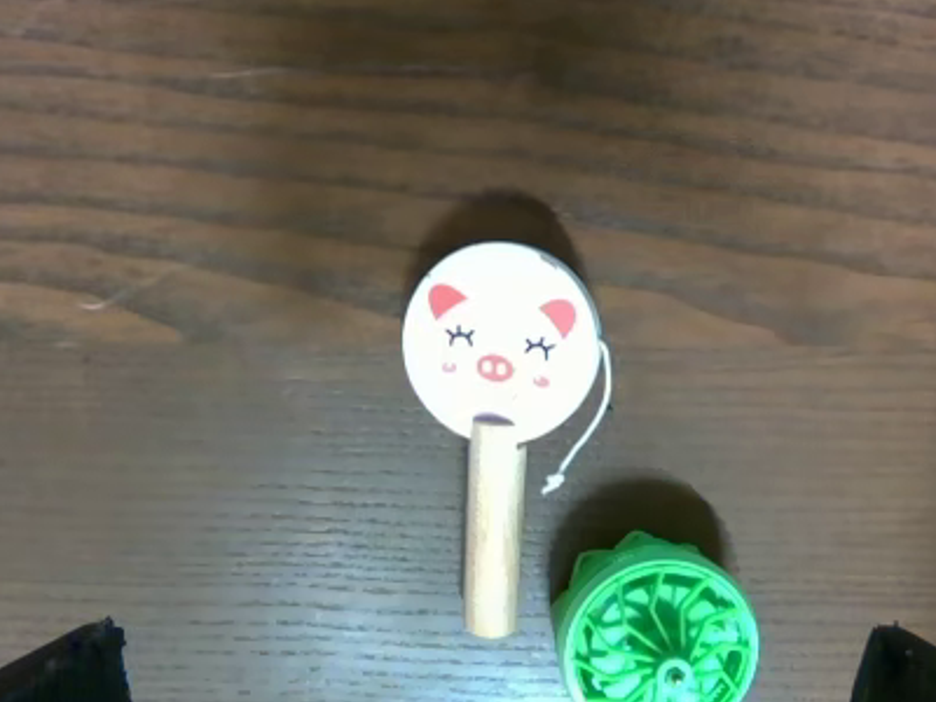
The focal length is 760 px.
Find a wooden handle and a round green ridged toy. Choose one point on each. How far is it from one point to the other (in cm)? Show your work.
Wooden handle: at (485, 431), depth ≈ 19.1 cm
Round green ridged toy: at (656, 644), depth ≈ 19.1 cm
Difference across the image ≈ 6.9 cm
Depth difference = 19.1 − 19.1 = 0.0 cm
Total distance = √(difference across the image² + depth difference²) = √(6.9² + 0.0²) = 6.9 cm
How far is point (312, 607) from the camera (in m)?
0.21
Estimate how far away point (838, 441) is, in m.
0.21
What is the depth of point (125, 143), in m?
0.20
